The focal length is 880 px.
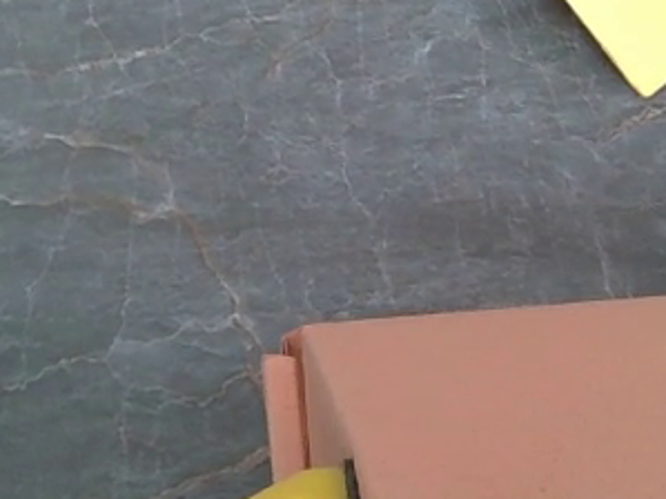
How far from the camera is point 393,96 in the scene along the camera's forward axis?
24.9 cm

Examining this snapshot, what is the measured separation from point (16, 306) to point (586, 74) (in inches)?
6.71

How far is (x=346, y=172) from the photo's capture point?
23.6 cm

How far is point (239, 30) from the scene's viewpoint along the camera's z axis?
258mm

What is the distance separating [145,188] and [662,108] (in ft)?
0.49

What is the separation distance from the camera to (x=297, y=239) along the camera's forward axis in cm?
22.6

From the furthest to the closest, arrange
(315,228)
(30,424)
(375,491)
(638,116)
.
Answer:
(638,116) > (315,228) > (30,424) > (375,491)

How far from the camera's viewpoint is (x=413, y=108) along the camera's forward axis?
24.8cm

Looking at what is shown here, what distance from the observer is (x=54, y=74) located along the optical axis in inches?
9.76

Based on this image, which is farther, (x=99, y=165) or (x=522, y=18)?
(x=522, y=18)

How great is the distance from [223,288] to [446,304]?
0.06 metres

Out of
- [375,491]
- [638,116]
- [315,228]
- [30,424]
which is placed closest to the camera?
[375,491]

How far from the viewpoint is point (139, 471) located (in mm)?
196

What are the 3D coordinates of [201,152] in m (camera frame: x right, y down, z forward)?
(-0.035, -0.026, 0.237)

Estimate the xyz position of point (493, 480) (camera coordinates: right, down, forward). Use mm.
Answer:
(16, 23, 90)

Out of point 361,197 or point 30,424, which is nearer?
point 30,424

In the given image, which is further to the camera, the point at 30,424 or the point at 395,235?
the point at 395,235

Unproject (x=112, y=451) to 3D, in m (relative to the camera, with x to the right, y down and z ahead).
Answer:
(-0.049, 0.045, 0.198)

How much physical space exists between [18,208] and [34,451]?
0.210ft

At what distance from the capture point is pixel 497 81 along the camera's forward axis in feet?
0.83

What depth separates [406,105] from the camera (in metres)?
0.25

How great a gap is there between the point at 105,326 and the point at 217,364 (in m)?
0.03

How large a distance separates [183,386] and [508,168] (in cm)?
10.4
